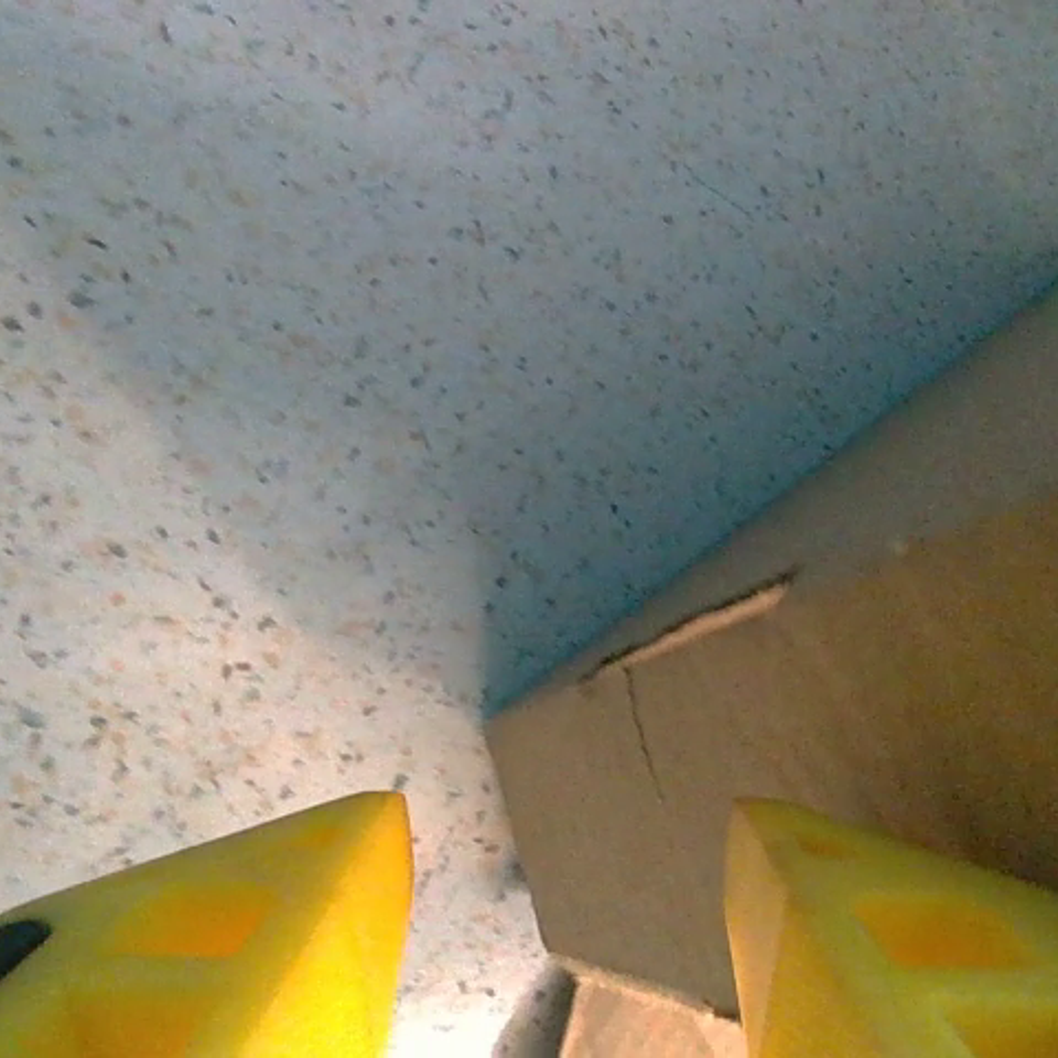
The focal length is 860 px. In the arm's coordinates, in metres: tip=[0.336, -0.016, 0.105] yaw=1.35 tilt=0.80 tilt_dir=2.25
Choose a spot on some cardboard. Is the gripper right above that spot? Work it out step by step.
Cardboard: pixel (1023, 693)
Going straight down, the gripper lands at: (319, 746)
Offset right in the picture ≈ 0.021 m
Offset up in the picture ≈ 0.017 m
Picture right, in the arm's axes = (cos(yaw), sin(yaw)) = (cos(1.35), sin(1.35)) = (0.219, 0.976)
Picture up, in the arm's axes = (-sin(yaw), cos(yaw)) = (-0.976, 0.219)
Move = offset right × picture right + offset up × picture up = 0.021 × (0.219, 0.976) + 0.017 × (-0.976, 0.219) = (-0.012, 0.024) m
Target = tip + move = (0.336, -0.016) + (-0.012, 0.024) = (0.324, 0.008) m
Length of the move = √((-0.012)² + 0.024²) = 0.027 m
Lined up (within 0.02 m)? 0.027 ≥ 0.02, so no
